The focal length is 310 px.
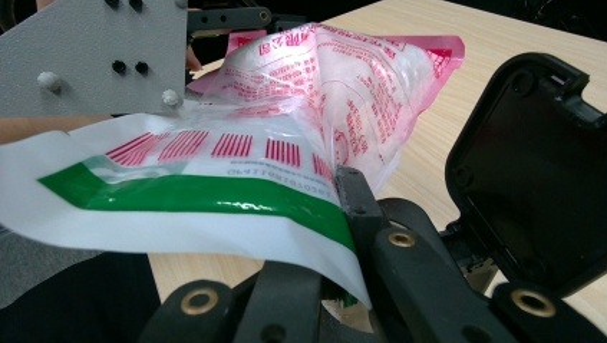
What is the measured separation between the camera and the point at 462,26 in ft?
1.58

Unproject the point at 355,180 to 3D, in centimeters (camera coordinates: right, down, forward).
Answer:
(1.6, 0.3, 9.8)

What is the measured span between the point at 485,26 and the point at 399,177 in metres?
0.35

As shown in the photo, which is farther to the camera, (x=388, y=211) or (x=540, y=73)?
(x=388, y=211)

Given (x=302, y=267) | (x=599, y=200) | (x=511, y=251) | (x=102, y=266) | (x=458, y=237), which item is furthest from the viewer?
(x=102, y=266)

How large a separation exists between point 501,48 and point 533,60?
15.37 inches

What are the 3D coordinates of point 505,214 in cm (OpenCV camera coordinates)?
(8.4, 1.8, 12.8)

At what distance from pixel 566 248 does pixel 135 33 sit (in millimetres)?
161

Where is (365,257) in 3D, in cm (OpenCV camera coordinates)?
(1.6, 2.2, 8.0)

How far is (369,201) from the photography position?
8.6cm

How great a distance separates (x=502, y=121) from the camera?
0.413ft

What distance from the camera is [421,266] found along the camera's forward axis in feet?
0.21

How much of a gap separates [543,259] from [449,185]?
0.05 meters

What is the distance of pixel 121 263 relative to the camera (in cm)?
38.8

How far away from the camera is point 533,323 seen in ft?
0.17

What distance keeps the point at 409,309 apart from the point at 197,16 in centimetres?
16.7

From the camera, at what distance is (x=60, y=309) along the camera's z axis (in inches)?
13.33

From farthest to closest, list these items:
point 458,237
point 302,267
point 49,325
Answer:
point 49,325 > point 458,237 > point 302,267

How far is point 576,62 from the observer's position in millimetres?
381

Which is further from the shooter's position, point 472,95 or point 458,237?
point 472,95

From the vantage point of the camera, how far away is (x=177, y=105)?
11.4cm

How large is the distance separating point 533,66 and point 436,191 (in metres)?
0.17

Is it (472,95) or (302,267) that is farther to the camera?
(472,95)
